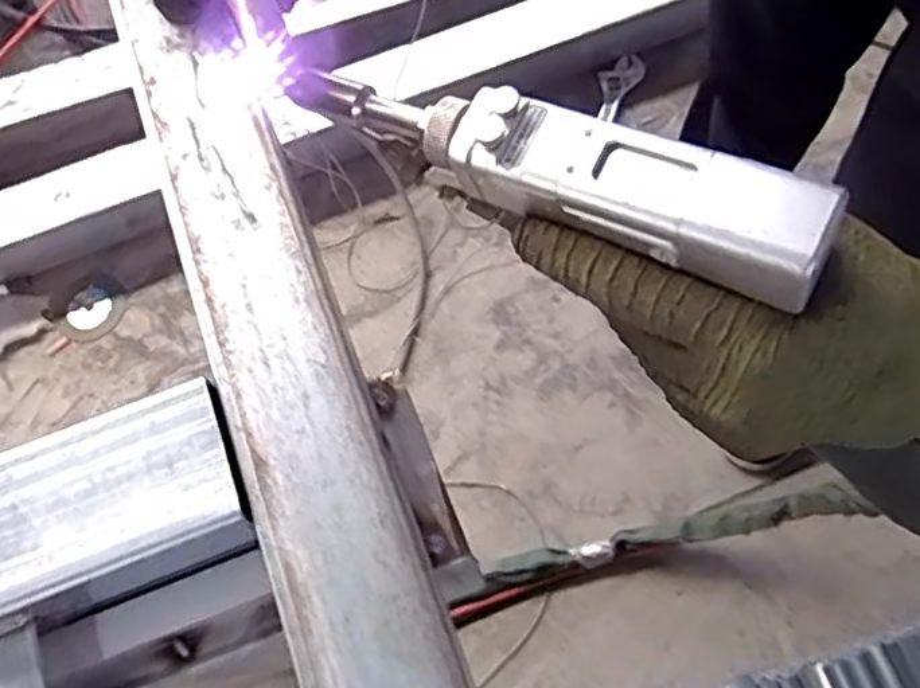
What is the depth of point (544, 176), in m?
0.282
